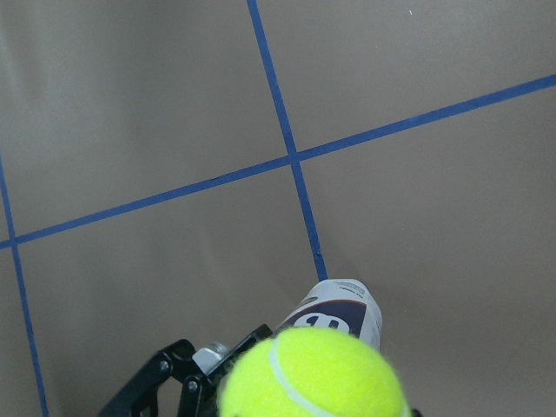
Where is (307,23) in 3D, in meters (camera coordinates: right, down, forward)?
(0.031, -0.196, 0.428)

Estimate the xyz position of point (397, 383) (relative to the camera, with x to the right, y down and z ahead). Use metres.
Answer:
(0.042, 0.062, 0.139)

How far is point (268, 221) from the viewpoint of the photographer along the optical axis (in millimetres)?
439

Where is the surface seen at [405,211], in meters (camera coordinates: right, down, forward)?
(0.127, 0.005, 0.400)

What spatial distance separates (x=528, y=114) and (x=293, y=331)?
0.346 metres

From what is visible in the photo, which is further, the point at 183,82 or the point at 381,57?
the point at 183,82

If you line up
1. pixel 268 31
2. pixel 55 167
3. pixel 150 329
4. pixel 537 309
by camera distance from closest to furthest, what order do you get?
pixel 537 309 → pixel 268 31 → pixel 150 329 → pixel 55 167

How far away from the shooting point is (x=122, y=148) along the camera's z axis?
490 millimetres

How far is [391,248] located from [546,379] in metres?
0.180

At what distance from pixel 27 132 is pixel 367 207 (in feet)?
1.483

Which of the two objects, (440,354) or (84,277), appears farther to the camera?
(84,277)

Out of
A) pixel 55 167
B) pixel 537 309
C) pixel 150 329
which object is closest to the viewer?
pixel 537 309

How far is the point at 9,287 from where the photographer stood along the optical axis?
53.8 centimetres

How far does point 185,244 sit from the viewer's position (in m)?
0.467

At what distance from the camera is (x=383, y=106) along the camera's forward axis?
0.406 meters

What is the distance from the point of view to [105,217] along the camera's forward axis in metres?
0.497

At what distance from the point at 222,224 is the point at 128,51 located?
0.802 feet

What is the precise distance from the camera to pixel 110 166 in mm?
495

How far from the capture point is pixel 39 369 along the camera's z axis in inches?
20.64

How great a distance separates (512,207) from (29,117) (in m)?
0.583

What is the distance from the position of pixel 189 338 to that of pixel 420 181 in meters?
0.309

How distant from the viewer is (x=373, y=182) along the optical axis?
1.339 ft

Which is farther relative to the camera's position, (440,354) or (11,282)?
(11,282)
